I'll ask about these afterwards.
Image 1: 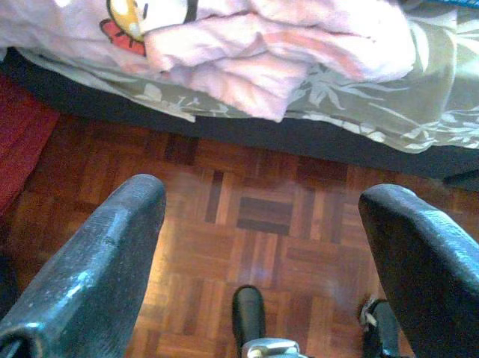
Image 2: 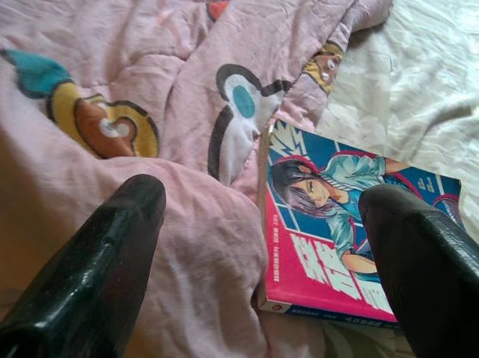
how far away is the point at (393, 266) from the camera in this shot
It's 8.0 cm away.
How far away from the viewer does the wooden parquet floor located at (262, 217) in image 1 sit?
Close to 73.2 cm.
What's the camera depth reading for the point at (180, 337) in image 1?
About 67.8 cm.
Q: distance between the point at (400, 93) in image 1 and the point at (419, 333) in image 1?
Roughly 38.8 cm.
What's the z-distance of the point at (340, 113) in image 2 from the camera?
About 33.6 cm from the camera.
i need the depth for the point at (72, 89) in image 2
18.1 cm or so.
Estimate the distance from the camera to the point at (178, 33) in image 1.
31.1 cm.
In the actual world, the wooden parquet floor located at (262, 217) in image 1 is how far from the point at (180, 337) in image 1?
Around 33.2 cm, point to point.
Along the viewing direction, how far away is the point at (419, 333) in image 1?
7.1 cm, roughly.
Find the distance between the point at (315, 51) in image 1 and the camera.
The point at (315, 51) in image 1 sits about 30.0 cm away.
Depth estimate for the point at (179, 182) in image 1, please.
Maybe 73.5 cm.
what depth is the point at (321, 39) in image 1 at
Approximately 29.1 cm.
